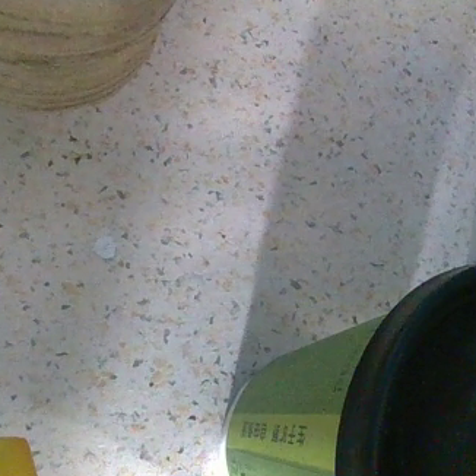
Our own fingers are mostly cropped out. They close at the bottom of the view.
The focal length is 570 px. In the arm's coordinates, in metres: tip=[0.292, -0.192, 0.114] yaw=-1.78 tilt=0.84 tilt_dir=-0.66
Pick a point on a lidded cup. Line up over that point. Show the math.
Lidded cup: at (301, 425)
Spot straight below the gripper: (134, 443)
Error right in the image ≈ 0.019 m
Error up in the image ≈ 0.007 m
Image right, in the arm's axes = (cos(yaw), sin(yaw)) = (cos(-1.78), sin(-1.78)) = (-0.208, -0.978)
Image up, in the arm's axes = (-sin(yaw), cos(yaw)) = (0.978, -0.208)
Move = error right · image right + error up · image up = 0.019 · (-0.208, -0.978) + 0.007 · (0.978, -0.208) = (0.003, -0.020) m
Goal = tip + move = (0.292, -0.192) + (0.003, -0.020) = (0.295, -0.212) m
Length of the move = √(0.003² + (-0.020)²) = 0.02022 m
Already lined up (within 0.02 m)? 0.02022 ≥ 0.02, so no
